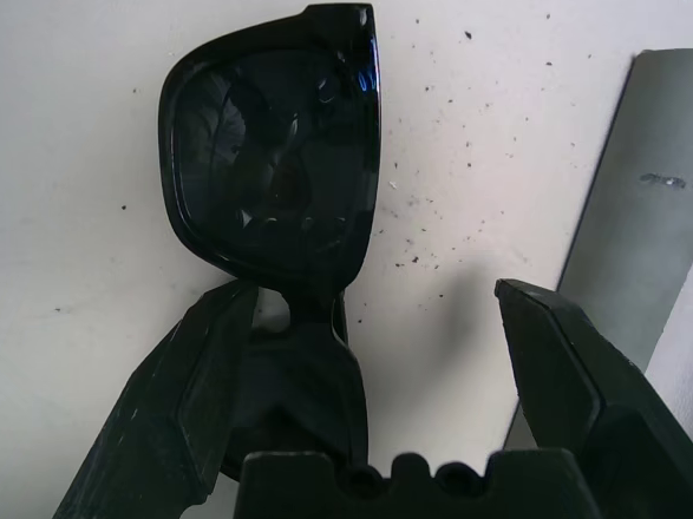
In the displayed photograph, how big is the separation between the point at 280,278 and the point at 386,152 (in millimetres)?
44

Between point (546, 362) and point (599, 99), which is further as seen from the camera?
point (599, 99)

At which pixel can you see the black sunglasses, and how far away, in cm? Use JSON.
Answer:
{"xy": [275, 151], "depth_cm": 10.5}

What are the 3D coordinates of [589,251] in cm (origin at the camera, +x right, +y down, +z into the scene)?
(7.7, -0.2, 15.0)

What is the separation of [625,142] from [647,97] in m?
0.013

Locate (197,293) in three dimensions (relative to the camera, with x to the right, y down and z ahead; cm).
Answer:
(-4.0, 0.9, 12.4)

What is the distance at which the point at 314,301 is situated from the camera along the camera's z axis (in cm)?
11.8

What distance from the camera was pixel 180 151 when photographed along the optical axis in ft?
0.347

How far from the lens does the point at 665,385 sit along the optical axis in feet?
0.637

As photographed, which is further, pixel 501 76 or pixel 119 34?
pixel 501 76

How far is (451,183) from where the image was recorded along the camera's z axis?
133mm

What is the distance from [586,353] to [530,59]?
8.1cm

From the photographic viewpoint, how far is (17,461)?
127 mm

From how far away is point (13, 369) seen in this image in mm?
117

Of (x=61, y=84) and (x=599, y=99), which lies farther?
(x=599, y=99)

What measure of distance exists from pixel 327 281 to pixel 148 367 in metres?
0.047

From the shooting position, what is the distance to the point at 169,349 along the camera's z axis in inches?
3.46

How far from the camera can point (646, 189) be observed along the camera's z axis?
0.449 feet
